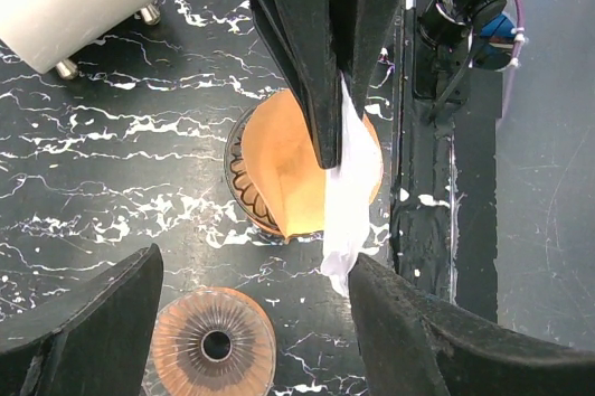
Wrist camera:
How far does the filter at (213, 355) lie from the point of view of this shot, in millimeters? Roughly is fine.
It's about 365mm away.
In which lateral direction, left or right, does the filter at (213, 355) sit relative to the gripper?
Left, judging by the image.
